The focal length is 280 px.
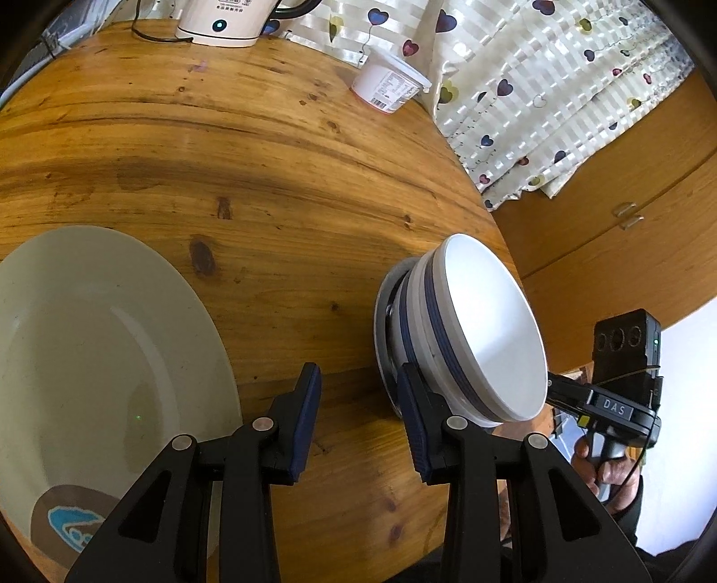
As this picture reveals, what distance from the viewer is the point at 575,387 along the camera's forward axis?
0.463ft

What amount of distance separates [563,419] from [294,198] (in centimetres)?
47.5

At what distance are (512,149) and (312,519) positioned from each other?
1.078 m

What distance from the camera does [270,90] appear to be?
23.5 cm

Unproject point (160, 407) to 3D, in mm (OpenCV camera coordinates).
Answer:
(-72, 40, 77)

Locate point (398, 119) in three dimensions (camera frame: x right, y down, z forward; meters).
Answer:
(0.072, -0.310, 0.395)

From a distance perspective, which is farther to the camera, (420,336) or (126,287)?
(420,336)

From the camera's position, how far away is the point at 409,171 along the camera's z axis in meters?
0.317

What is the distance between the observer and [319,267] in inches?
7.03

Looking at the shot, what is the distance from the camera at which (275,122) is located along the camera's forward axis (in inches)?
8.44

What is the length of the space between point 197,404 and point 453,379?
104 millimetres

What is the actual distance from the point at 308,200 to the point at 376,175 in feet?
0.344

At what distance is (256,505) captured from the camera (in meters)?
0.046

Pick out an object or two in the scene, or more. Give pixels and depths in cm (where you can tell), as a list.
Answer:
- small grey saucer (386, 310): 14.0 cm
- heart-print curtain (538, 90)
- round knotty pine bench (251, 148): 18.5 cm

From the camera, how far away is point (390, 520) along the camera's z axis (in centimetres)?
13.0

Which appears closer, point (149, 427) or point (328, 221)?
point (149, 427)

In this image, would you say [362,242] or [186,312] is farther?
[362,242]

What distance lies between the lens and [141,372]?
7.8 centimetres
